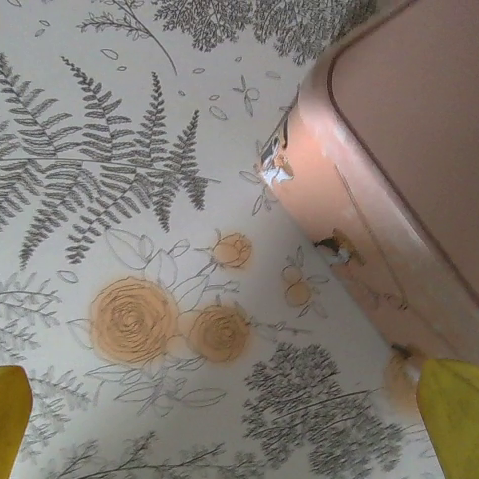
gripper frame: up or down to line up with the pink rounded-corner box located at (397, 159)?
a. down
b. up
b. up
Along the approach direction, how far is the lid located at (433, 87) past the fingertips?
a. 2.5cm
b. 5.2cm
b. 5.2cm
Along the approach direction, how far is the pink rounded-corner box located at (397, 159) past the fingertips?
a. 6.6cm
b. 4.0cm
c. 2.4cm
b. 4.0cm
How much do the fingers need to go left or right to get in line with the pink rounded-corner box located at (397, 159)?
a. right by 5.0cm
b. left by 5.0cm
a. right by 5.0cm
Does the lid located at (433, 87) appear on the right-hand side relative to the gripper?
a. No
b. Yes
b. Yes
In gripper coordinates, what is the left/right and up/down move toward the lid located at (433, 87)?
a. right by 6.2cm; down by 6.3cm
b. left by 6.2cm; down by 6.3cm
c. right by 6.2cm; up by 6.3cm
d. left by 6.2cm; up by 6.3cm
c. right by 6.2cm; up by 6.3cm
